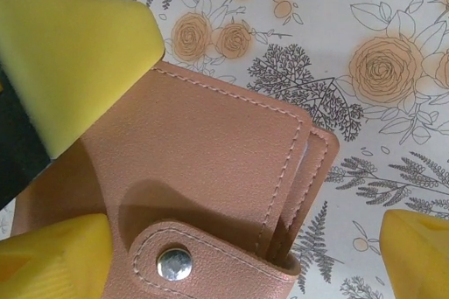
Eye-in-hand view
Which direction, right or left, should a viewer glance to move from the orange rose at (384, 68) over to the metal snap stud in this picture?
left
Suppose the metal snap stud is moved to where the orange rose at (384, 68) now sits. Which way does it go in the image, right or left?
right
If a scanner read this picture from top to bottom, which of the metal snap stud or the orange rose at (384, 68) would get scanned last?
the metal snap stud
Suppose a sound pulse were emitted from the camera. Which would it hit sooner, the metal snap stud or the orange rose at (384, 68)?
the metal snap stud
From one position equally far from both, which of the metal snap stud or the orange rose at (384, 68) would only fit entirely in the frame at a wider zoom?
the orange rose
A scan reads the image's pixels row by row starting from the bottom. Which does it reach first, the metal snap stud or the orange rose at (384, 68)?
the metal snap stud
